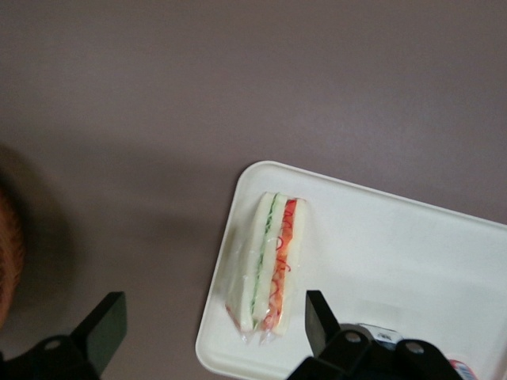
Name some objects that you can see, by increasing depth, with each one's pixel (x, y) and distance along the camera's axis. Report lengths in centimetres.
1. wrapped sandwich: [261, 289], 27.4 cm
2. brown wicker basket: [12, 248], 30.6 cm
3. white tray: [414, 269], 36.5 cm

